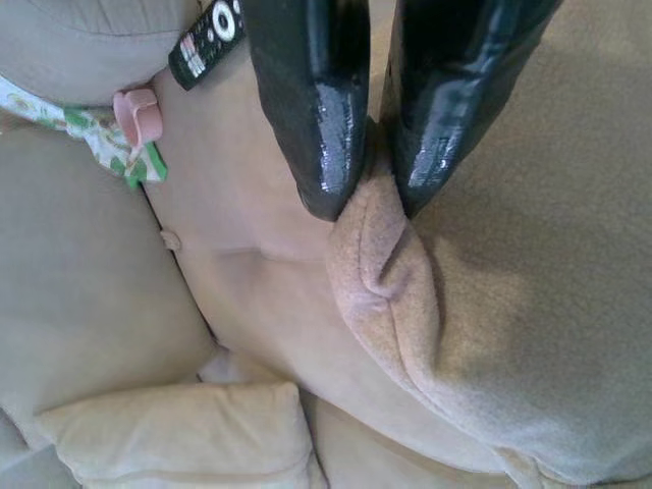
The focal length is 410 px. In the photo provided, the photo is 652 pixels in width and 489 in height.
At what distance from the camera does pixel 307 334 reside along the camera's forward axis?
56.1 cm

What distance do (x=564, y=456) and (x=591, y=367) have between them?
0.084 ft

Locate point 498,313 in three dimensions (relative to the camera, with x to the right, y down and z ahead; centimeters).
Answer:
(3.9, 1.4, 9.7)

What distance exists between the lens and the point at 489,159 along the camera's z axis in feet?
0.35

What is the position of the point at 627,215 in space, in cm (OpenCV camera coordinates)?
(7.6, -1.0, 10.6)

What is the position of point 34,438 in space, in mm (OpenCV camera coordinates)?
(-590, 368, 815)

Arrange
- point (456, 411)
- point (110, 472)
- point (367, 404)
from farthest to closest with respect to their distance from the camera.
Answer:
point (110, 472)
point (367, 404)
point (456, 411)

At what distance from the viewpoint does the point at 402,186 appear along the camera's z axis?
74 mm

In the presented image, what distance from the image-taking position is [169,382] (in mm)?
889

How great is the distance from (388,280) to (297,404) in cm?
62.4

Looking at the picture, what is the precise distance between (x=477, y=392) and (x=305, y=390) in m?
0.62

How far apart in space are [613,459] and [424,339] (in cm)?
7.1

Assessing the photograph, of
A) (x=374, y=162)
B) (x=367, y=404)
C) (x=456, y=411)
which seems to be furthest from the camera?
(x=367, y=404)

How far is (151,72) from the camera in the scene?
0.50m

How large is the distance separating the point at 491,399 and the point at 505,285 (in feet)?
0.09

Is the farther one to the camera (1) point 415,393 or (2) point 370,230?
(1) point 415,393

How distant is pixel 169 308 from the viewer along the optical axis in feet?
2.84

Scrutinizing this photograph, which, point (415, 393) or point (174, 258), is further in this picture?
point (174, 258)

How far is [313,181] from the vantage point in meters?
0.07

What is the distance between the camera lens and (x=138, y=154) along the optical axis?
2.149 ft

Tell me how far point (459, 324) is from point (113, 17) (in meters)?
0.43

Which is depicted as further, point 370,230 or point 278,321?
point 278,321

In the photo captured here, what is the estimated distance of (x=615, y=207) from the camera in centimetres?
10.5
